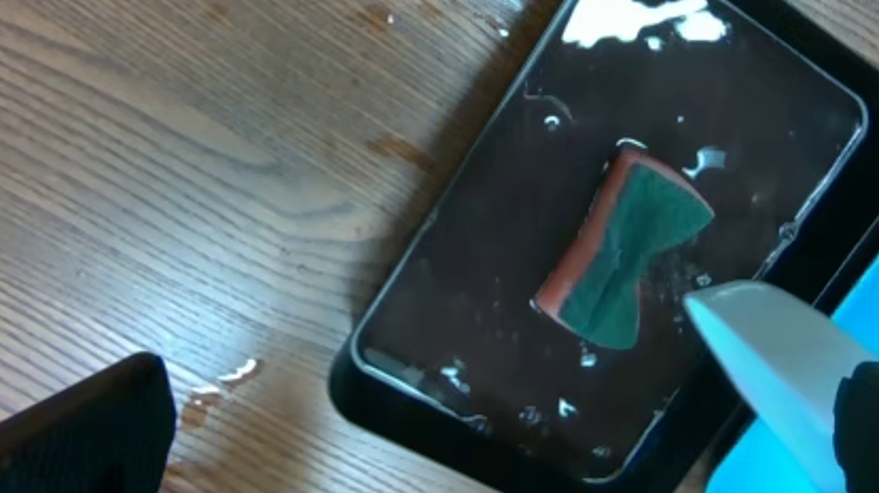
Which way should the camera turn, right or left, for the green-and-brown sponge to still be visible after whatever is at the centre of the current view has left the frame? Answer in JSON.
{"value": "right"}
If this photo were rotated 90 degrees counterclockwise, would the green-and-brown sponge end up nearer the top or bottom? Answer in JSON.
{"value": "top"}
